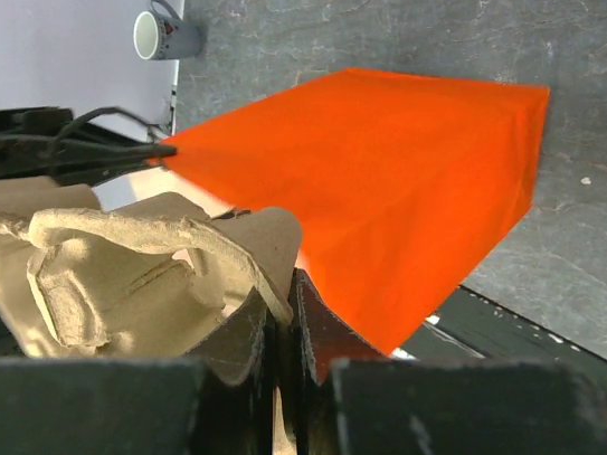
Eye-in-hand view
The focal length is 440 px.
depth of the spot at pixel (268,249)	13.0 cm
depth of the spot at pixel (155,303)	17.9 cm
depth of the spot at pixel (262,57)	62.3 cm
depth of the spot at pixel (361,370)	3.4 cm
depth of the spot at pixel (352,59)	52.9 cm
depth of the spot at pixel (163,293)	18.1 cm
